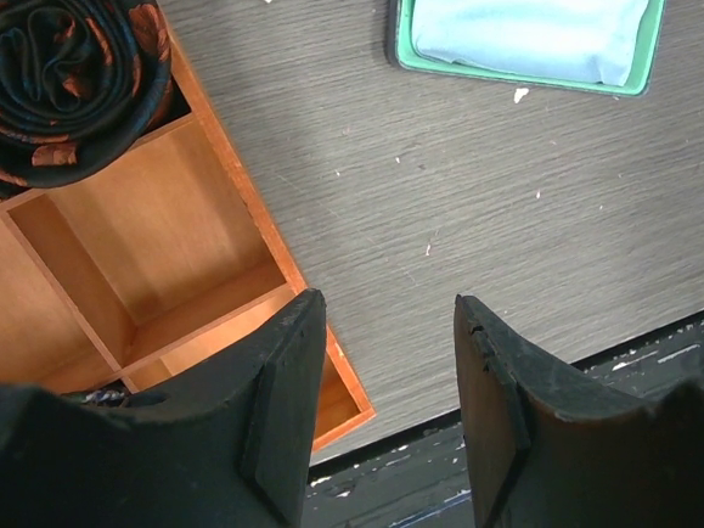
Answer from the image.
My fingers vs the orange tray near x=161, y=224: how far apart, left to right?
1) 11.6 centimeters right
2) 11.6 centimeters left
2) 11.6 centimeters left

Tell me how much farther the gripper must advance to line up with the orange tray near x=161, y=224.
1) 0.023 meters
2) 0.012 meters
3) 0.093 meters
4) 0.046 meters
3) 0.093 meters

